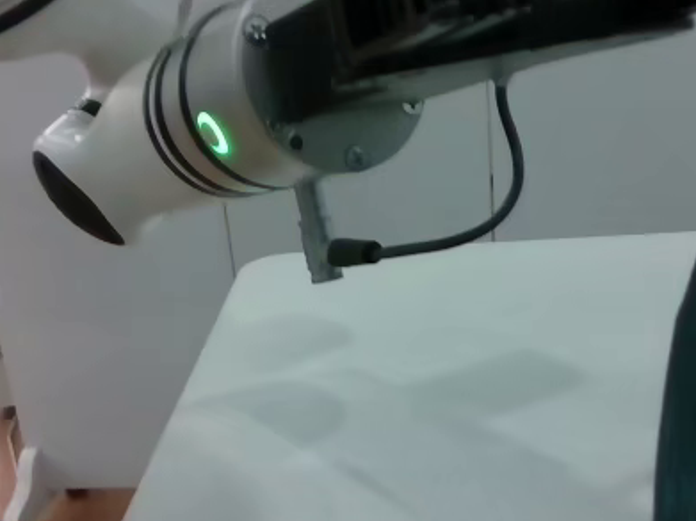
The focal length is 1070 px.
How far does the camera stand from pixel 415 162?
49.12 inches

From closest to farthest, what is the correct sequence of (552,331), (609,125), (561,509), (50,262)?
(561,509)
(552,331)
(609,125)
(50,262)

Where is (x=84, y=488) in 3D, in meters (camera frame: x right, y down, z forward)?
(-0.437, 0.381, 1.823)

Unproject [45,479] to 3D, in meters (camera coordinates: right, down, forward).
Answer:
(-0.526, 0.384, 1.917)

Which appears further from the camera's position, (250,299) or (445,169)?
(445,169)

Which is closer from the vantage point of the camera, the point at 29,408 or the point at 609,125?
the point at 609,125

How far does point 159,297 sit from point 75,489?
498mm

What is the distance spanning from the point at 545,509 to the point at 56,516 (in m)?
1.691

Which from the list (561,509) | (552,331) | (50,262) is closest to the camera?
(561,509)

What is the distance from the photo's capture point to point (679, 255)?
618mm

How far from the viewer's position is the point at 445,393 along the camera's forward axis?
0.470 m

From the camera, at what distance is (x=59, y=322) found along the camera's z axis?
1663 mm

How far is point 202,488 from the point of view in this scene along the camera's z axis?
41.0 cm

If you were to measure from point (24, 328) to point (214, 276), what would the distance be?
1.169 feet

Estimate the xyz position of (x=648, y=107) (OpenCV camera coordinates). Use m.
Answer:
(0.317, -0.161, 1.129)

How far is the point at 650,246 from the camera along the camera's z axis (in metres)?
0.635

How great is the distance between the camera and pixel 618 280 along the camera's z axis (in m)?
0.587

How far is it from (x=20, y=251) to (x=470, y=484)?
4.361 feet

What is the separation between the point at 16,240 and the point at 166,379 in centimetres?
29.2

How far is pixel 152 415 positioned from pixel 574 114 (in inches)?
34.14

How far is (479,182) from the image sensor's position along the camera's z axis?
1.230 metres

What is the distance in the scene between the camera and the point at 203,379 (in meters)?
0.500
